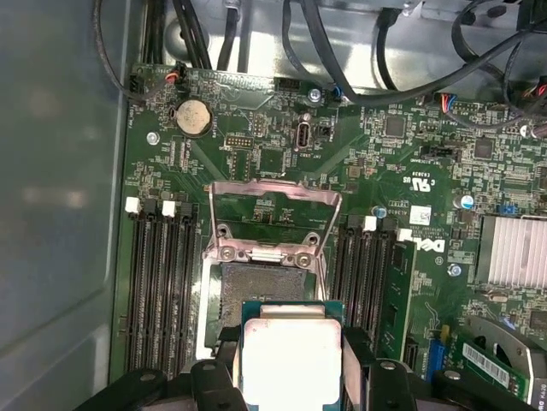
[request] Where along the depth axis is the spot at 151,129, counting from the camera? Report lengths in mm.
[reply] roughly 207 mm
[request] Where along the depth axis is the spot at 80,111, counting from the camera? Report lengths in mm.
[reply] roughly 159 mm
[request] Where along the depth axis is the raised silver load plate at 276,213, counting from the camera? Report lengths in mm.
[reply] roughly 213 mm
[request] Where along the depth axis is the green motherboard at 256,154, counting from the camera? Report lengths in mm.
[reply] roughly 210 mm
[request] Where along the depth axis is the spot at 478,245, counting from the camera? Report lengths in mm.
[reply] roughly 219 mm
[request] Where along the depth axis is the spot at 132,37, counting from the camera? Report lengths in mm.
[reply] roughly 204 mm
